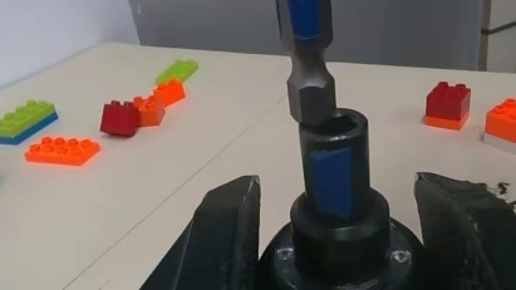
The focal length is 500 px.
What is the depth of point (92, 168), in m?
0.410
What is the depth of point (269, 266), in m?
0.085
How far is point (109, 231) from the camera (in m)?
0.330
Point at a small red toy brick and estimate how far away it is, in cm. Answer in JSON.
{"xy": [119, 116], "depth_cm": 44.9}
